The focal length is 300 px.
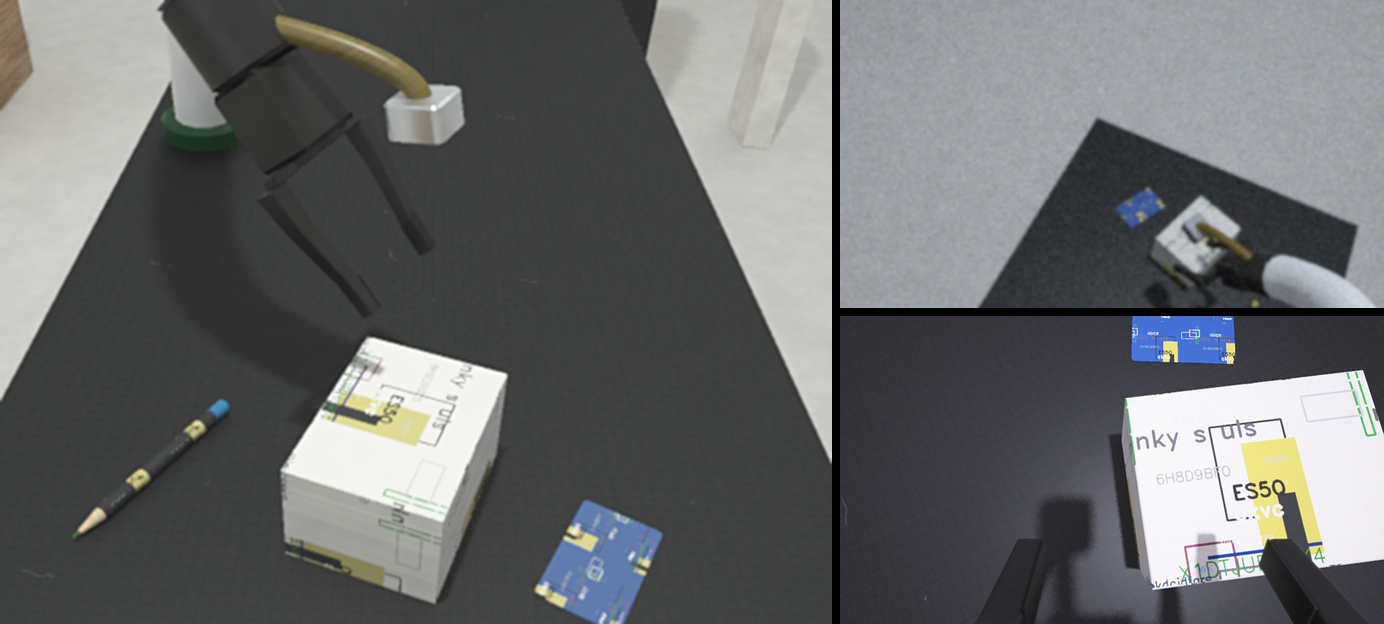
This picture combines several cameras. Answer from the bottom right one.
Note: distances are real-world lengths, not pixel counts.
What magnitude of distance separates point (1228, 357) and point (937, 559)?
0.28 metres

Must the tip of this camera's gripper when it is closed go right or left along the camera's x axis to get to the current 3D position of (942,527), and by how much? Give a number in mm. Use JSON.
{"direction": "left", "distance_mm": 139}

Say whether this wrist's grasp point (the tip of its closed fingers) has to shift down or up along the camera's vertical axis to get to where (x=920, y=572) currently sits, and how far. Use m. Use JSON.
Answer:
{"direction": "down", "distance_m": 0.048}

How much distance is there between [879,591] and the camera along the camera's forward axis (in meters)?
0.21

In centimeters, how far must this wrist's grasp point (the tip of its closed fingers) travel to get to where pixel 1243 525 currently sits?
7.2

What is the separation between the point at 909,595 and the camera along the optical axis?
0.21 metres

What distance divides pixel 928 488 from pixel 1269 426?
236 mm

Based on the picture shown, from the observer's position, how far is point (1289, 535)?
0.14 metres

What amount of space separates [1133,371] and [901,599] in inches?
9.55

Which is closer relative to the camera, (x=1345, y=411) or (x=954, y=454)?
(x=1345, y=411)

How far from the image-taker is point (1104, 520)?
0.721 feet

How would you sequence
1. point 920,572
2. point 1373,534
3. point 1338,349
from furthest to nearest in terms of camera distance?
point 1338,349, point 920,572, point 1373,534

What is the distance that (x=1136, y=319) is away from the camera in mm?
253

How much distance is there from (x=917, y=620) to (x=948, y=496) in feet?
0.29

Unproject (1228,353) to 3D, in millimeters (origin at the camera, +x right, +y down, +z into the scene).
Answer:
(96, -96, 246)

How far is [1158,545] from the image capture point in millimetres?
143

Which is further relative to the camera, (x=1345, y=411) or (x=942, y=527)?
(x=942, y=527)

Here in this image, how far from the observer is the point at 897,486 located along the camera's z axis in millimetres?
226

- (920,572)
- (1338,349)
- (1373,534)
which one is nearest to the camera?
(1373,534)

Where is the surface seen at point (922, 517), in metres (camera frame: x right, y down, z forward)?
(-0.141, 0.036, 0.221)

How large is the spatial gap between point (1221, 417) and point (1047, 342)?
0.17 metres

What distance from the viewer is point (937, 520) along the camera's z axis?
8.68 inches

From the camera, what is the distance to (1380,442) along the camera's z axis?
152mm

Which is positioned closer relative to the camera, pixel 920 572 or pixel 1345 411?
pixel 1345 411

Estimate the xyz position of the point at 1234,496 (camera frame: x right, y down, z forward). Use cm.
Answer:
(6.1, 1.3, 14.7)

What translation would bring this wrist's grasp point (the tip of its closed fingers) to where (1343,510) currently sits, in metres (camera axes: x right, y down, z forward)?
(0.100, -0.006, 0.053)

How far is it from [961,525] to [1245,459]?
0.648ft
